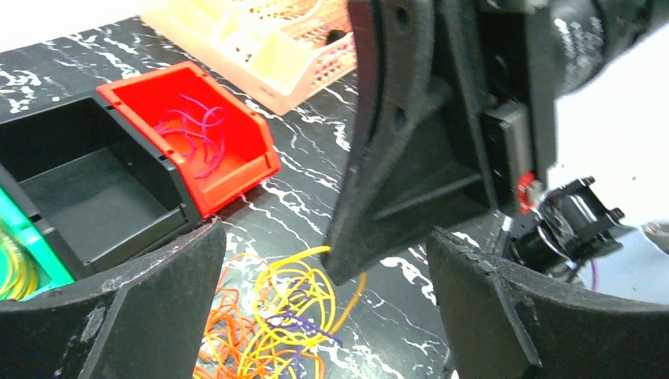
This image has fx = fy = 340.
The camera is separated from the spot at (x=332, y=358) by 343 millimeters.
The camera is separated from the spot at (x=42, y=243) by 263 millimeters.
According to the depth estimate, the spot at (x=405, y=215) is 153 millimeters from the camera.
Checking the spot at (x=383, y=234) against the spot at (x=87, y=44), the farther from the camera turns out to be the spot at (x=87, y=44).
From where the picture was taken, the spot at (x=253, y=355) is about 324 millimeters away.
